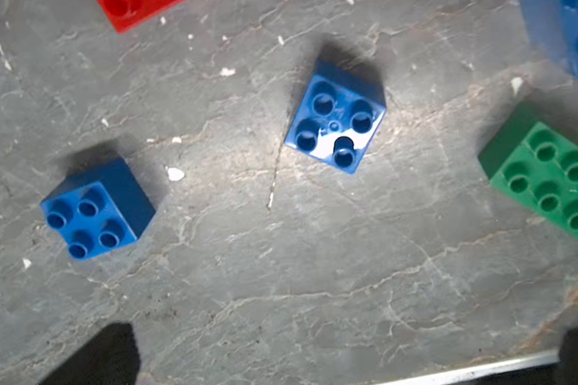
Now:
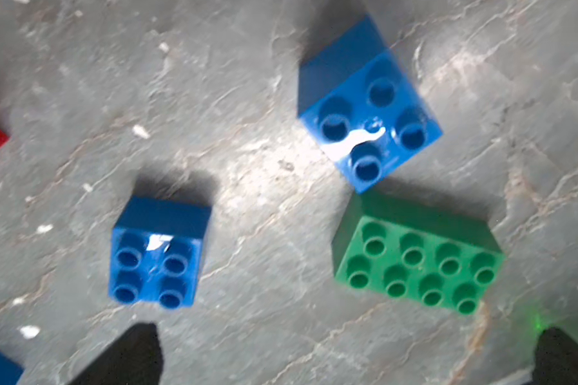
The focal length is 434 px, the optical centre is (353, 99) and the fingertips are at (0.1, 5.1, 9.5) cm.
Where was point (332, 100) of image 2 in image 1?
out of view
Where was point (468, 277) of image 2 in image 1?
out of view
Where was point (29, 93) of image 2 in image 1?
out of view
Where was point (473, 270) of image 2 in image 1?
out of view
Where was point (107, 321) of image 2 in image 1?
[248, 182]
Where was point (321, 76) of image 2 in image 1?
out of view
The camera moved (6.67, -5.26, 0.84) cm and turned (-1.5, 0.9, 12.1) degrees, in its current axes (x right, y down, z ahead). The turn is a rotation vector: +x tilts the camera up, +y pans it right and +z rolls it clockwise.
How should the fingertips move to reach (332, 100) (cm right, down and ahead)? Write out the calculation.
Match in image 1: out of view, so can't triangulate
Estimated depth ≈ 12.3 cm
Right of the camera = (x - centre x) × depth / focal length = (332 - 353) × 12.3 / 434 = -0.6 cm
Down from the camera = (y - centre y) × depth / focal length = (100 - 99) × 12.3 / 434 = 0.0 cm
From the fingertips = (right, down, depth) - fingertips = (-0.6, 0.0, 12.3) - (0.1, 5.1, 9.5) = (-0.7, -5.1, 2.8) cm
Would closing now pinch that exact spot? no
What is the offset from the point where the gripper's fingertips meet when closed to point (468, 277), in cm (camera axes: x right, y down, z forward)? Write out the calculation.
Match in image 1: out of view, so can't triangulate
Estimated depth ≈ 18.1 cm
Right of the camera ≈ 4.8 cm
Down from the camera ≈ 6.9 cm
From the fingertips = (right, down, depth) - fingertips = (4.8, 6.9, 18.1) - (0.1, 5.1, 9.5) = (4.7, 1.8, 8.6) cm
Would closing now pinch that exact spot? no
